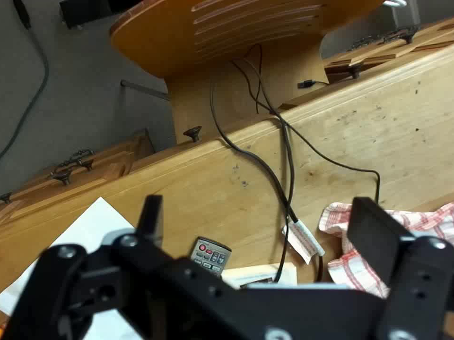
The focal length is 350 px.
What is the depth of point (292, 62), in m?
0.776
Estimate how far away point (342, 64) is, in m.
0.807
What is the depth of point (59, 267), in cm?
10.0
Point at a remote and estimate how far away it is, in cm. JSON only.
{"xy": [211, 253], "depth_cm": 47.0}
